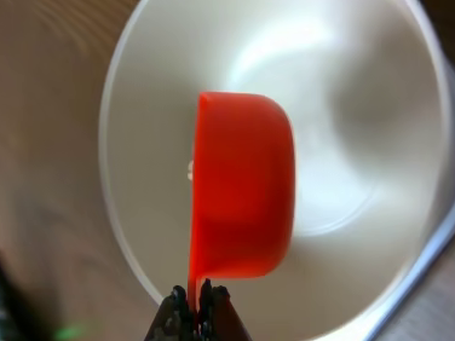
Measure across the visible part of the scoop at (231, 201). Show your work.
Physical span ≈ 2.7 cm
Edges: (192, 200), (293, 204)
Span in pixels = √((293 − 192)² + (204 − 200)²) = 101 px
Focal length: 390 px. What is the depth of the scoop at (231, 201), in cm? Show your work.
Distance = focal length × physical span ÷ span in pixels = 390 × 2.7 ÷ 101 = 10.4 cm
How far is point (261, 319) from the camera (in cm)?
16.8
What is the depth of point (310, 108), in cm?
19.7
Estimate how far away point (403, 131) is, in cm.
16.4
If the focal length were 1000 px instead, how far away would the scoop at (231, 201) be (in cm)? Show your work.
Distance = focal length × physical span ÷ span in pixels = 1000 × 2.7 ÷ 101 = 26.7 cm
